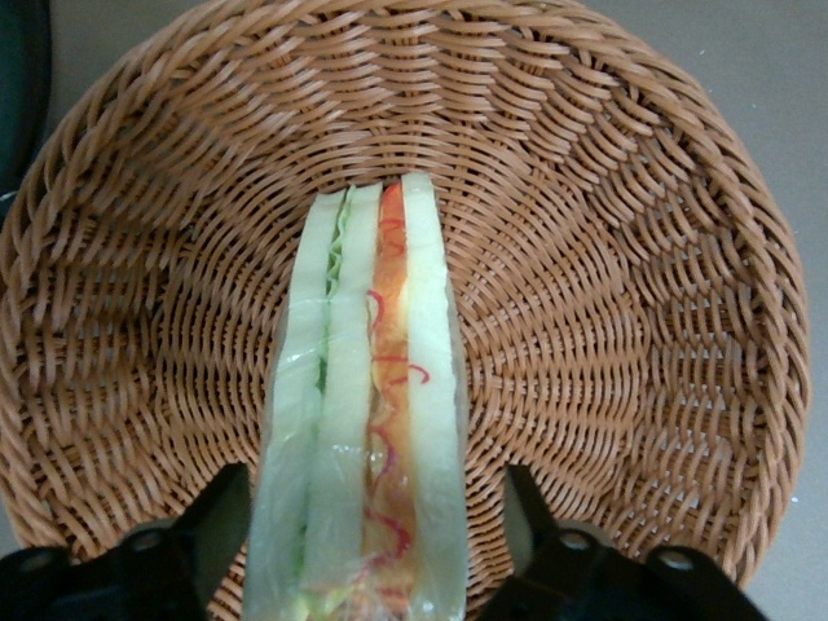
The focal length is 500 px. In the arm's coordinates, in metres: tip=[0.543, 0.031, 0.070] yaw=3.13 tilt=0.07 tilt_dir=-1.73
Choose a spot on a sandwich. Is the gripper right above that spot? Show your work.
Sandwich: pixel (366, 427)
Spot straight below the gripper: (380, 477)
Error right in the image ≈ 0.000 m
Error up in the image ≈ 0.028 m
Image right, in the arm's axes = (cos(yaw), sin(yaw)) = (cos(3.13), sin(3.13)) = (-1.000, 0.012)
Image up, in the arm's axes = (-sin(yaw), cos(yaw)) = (-0.012, -1.000)
Move = error right · image right + error up · image up = 0.000 · (-1.000, 0.012) + 0.028 · (-0.012, -1.000) = (0.000, -0.028) m
Goal = tip + move = (0.543, 0.031) + (0.000, -0.028) = (0.543, 0.003) m
Length of the move = √(0.000² + (-0.028)²) = 0.028 m
Lined up (within 0.02 m)? 0.028 ≥ 0.02, so no
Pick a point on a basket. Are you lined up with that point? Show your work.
Basket: pixel (621, 325)
Spot straight below the gripper: (380, 477)
Error right in the image ≈ 0.101 m
Error up in the image ≈ 0.042 m
Image right, in the arm's axes = (cos(yaw), sin(yaw)) = (cos(3.13), sin(3.13)) = (-1.000, 0.012)
Image up, in the arm's axes = (-sin(yaw), cos(yaw)) = (-0.012, -1.000)
Move = error right · image right + error up · image up = 0.101 · (-1.000, 0.012) + 0.042 · (-0.012, -1.000) = (-0.102, -0.041) m
Goal = tip + move = (0.543, 0.031) + (-0.102, -0.041) = (0.441, -0.010) m
Length of the move = √((-0.102)² + (-0.041)²) = 0.110 m
Lined up (within 0.02 m)? 0.110 ≥ 0.02, so no
